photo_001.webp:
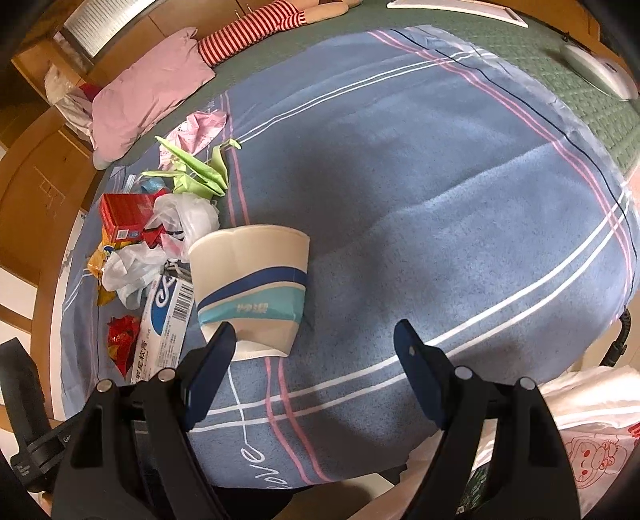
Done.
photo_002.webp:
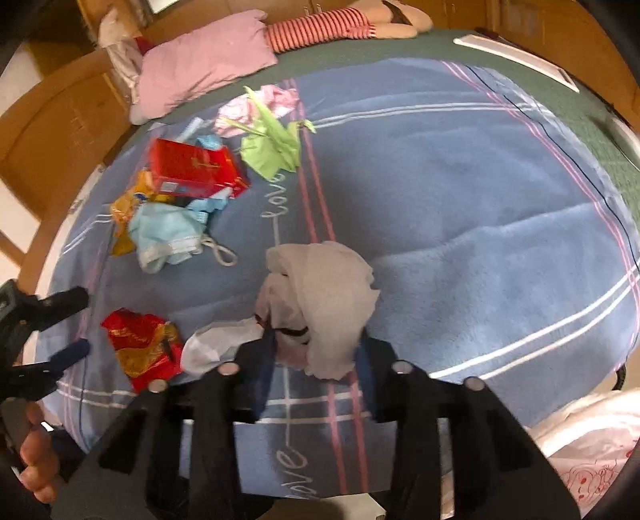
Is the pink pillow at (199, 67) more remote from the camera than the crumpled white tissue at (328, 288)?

Yes

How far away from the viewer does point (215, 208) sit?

24.0 centimetres

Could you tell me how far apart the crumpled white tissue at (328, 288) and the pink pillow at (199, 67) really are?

85.8 centimetres

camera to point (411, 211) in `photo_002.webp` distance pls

18.9 centimetres

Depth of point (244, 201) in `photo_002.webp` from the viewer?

24.4 centimetres

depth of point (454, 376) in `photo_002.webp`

12.0 centimetres

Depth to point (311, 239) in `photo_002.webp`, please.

19.7 centimetres

